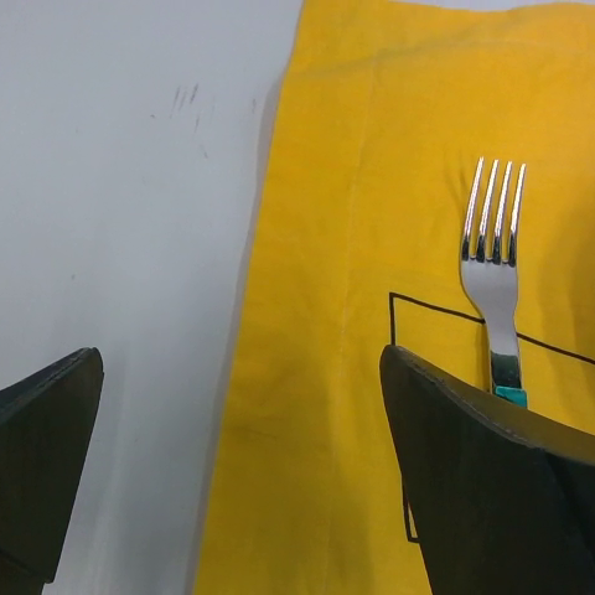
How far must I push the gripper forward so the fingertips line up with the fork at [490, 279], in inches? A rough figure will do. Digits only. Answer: 2
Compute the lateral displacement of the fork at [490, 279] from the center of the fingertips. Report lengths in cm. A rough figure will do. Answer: right by 11
